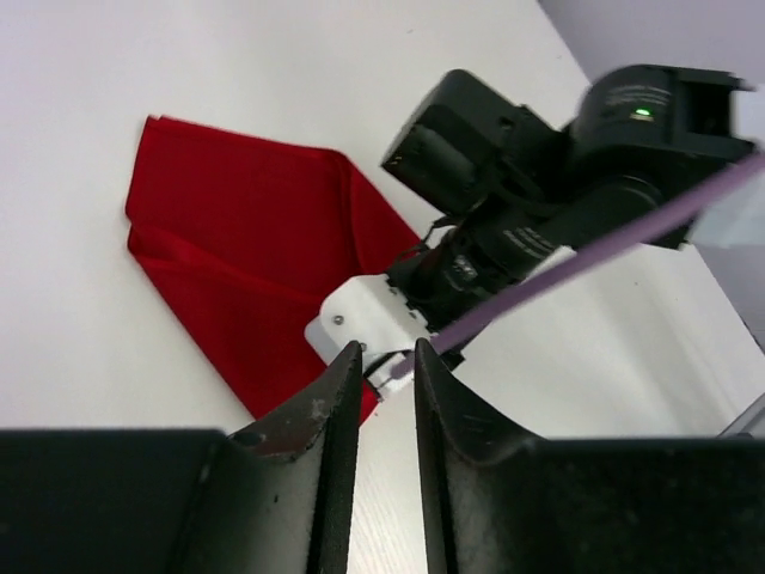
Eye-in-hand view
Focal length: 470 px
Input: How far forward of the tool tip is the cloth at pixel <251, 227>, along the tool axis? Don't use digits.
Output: Nine inches.
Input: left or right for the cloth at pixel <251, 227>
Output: Left.
